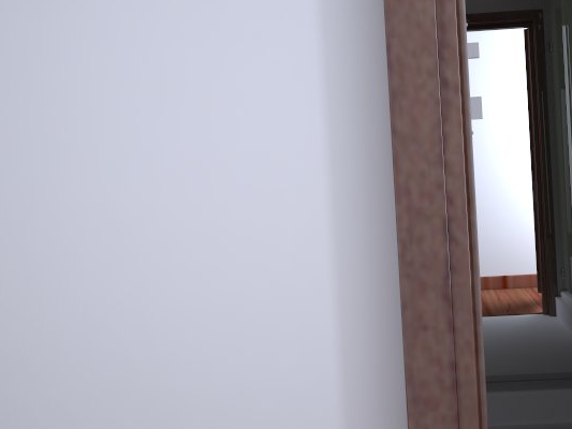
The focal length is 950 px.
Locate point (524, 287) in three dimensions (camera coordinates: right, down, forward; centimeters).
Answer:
(93, 29, 366)

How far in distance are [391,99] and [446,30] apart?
98 mm

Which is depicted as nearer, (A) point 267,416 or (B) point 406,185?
(B) point 406,185

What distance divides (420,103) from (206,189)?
28 centimetres

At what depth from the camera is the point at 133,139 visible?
1151mm

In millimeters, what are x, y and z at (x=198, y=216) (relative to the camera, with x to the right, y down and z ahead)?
(-103, 2, 1143)

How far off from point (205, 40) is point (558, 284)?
2801mm

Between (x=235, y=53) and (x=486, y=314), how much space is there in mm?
2753

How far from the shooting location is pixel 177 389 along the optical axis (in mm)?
1155

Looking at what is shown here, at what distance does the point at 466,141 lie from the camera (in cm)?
108

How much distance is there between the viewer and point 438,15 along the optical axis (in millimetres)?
1045

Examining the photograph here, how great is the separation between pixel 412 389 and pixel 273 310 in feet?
0.63

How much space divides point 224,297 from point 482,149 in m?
2.68

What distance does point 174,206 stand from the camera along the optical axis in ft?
3.76

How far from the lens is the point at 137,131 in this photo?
115 cm

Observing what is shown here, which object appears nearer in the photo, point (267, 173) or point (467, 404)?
point (467, 404)

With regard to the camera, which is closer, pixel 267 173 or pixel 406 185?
pixel 406 185

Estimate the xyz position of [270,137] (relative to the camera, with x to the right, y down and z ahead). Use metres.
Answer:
(-0.02, -0.09, 1.13)

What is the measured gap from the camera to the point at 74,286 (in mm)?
1168

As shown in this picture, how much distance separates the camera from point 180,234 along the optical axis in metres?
1.15

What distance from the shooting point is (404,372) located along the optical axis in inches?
43.9
